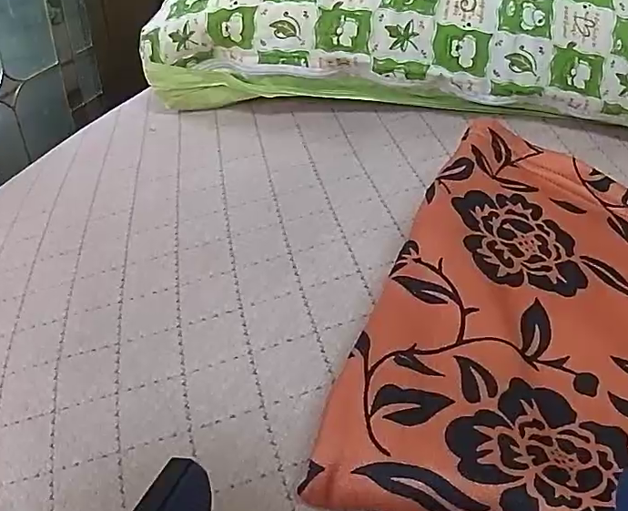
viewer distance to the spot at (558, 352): 0.216 m
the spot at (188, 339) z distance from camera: 0.284 m
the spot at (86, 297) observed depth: 0.320 m
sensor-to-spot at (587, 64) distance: 0.397 m
